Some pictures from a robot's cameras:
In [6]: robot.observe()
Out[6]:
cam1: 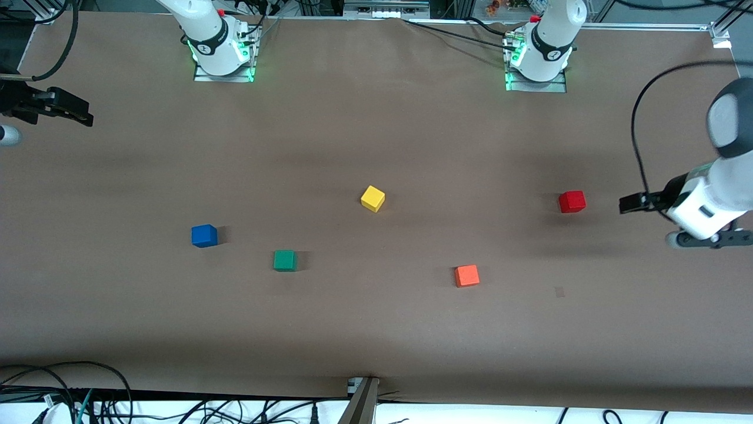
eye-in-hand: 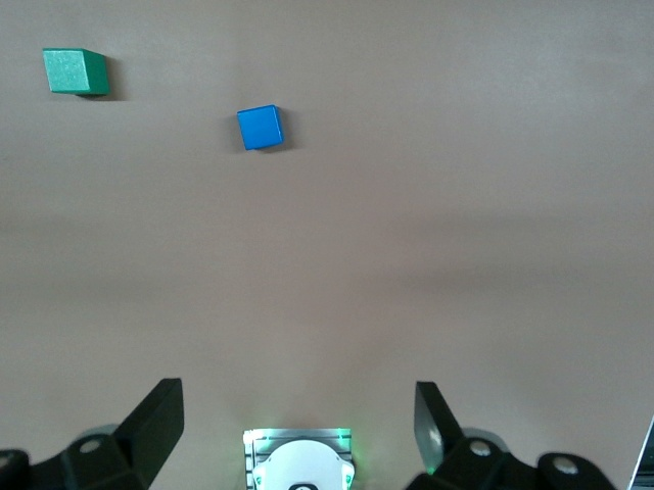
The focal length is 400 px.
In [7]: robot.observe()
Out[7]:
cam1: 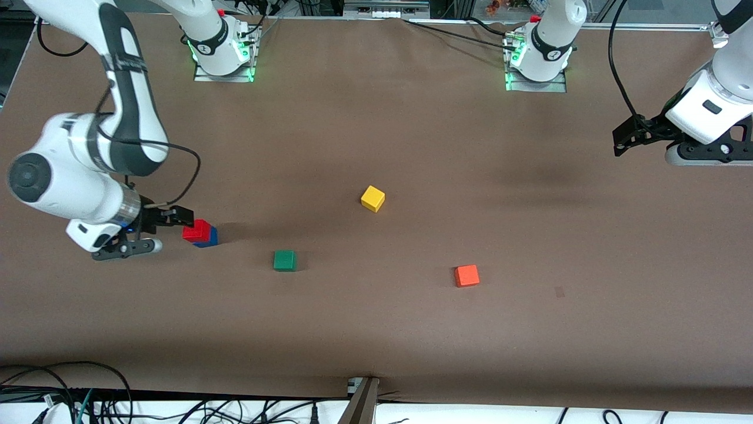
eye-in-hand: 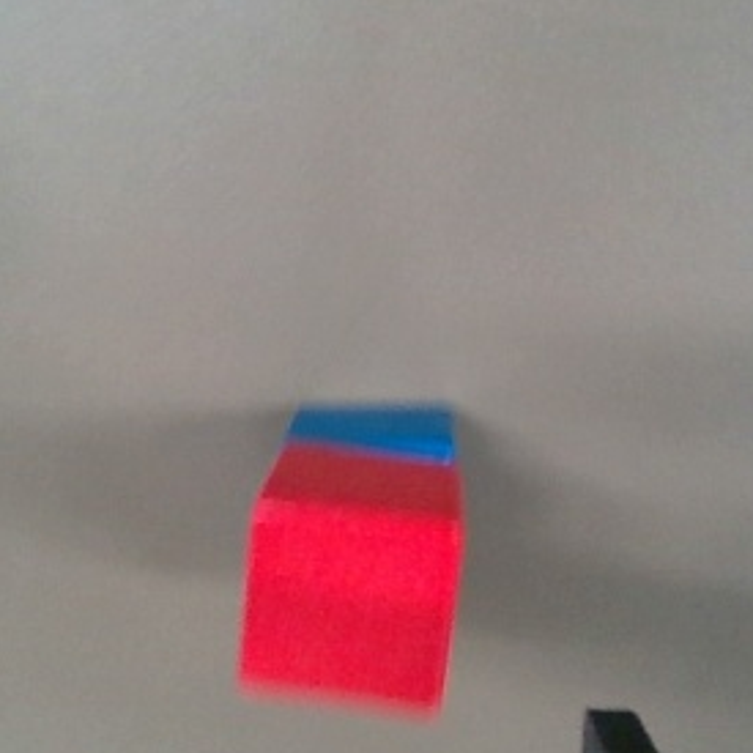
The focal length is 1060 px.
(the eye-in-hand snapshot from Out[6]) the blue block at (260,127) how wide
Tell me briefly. It's about 2 inches across.
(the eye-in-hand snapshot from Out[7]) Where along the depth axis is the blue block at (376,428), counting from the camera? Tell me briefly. 13 inches, roughly.
